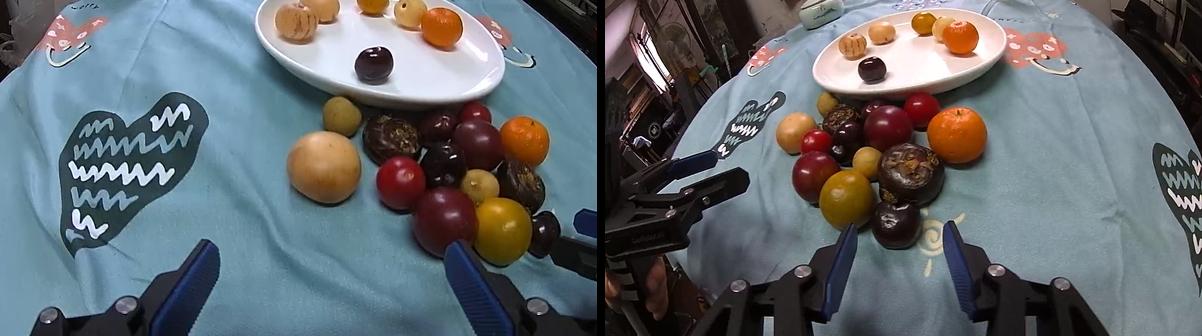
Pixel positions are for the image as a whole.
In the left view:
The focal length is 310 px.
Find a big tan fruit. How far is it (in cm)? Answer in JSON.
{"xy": [324, 168], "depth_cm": 17.3}
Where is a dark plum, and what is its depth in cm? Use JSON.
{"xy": [373, 65], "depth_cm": 24.2}
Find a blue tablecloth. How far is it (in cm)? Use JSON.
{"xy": [181, 190], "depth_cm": 18.4}
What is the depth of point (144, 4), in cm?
36.9
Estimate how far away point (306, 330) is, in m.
0.137
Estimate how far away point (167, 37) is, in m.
0.303
